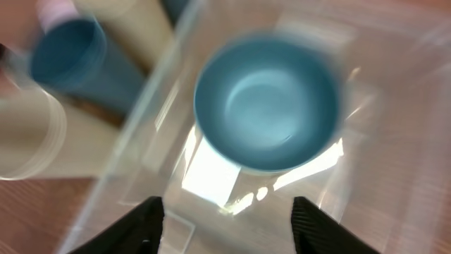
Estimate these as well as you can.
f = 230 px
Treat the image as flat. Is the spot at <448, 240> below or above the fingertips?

The spot at <448, 240> appears below the fingertips in the image.

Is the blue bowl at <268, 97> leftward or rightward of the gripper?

Looks like right.

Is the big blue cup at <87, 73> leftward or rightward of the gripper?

Looks like left.

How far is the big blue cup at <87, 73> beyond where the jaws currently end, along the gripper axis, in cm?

15.8 centimeters forward.

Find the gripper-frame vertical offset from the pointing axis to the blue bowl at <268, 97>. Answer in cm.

Move the gripper 3.0 centimeters down.

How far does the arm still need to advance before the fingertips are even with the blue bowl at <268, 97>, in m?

It's 0.250 meters.

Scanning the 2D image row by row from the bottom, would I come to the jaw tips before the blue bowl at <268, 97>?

Yes.

